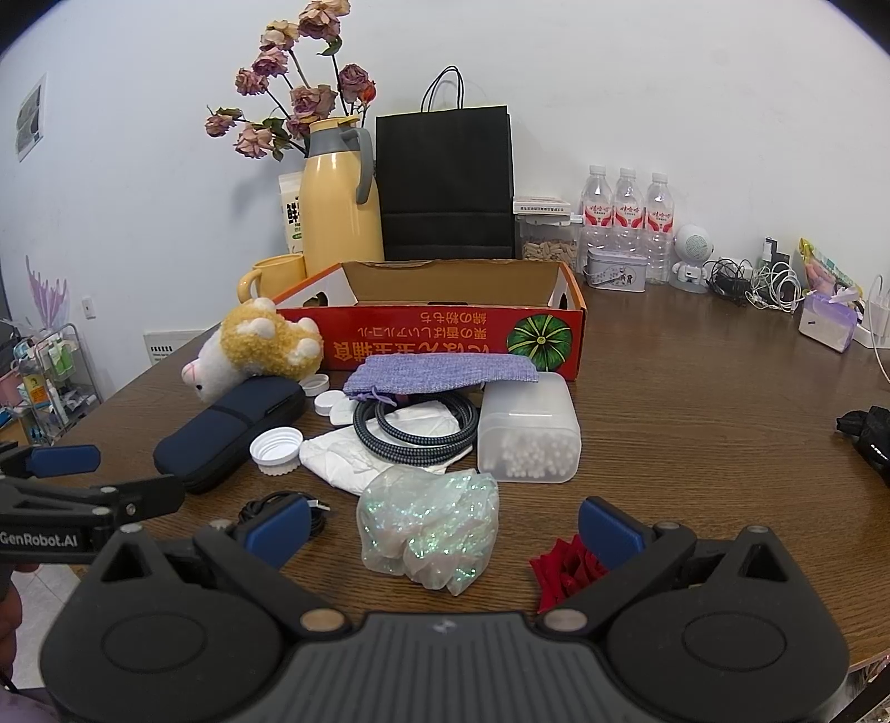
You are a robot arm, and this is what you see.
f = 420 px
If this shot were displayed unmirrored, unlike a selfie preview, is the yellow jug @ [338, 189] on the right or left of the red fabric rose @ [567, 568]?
left
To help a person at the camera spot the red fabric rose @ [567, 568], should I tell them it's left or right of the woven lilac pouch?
right
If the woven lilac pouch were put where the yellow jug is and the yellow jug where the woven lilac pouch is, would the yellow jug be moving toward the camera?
yes
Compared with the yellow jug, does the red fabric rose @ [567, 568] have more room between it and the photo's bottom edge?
no
